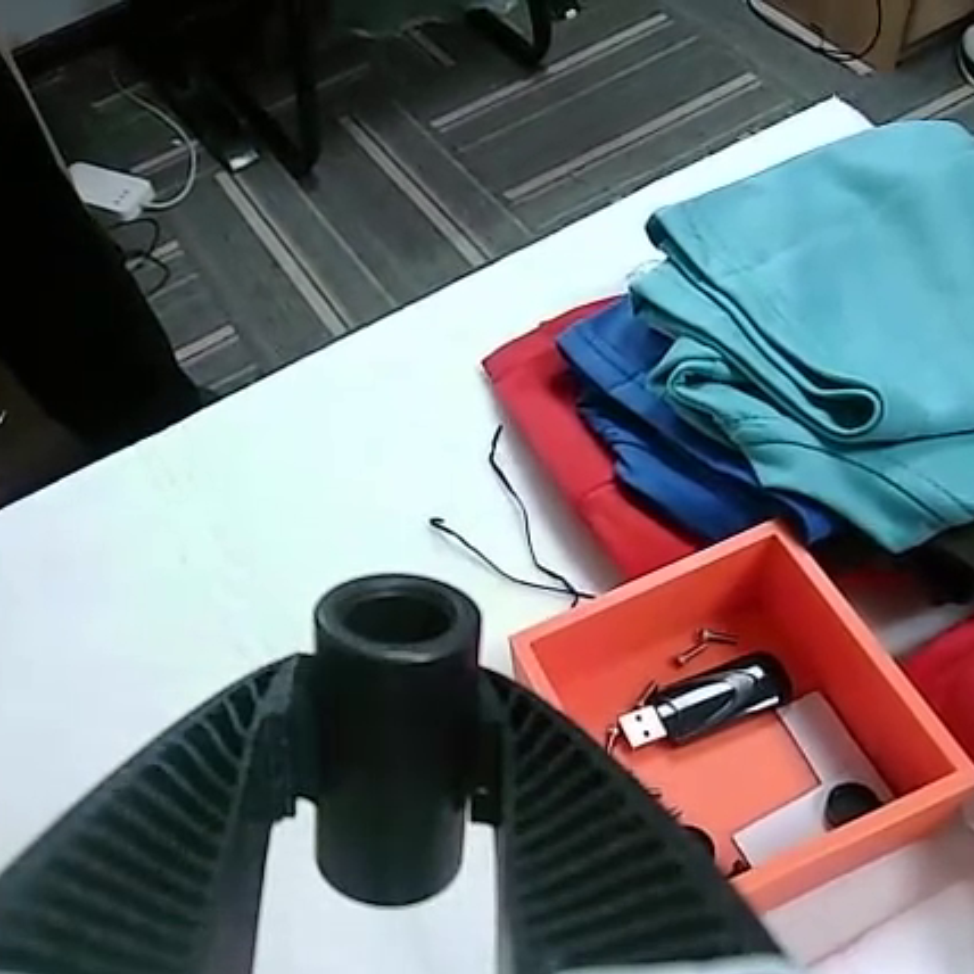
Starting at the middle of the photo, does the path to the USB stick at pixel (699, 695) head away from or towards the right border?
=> towards
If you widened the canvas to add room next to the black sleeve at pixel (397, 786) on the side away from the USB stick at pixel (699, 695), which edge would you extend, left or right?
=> left
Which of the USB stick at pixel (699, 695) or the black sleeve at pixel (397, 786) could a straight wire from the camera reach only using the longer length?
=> the USB stick
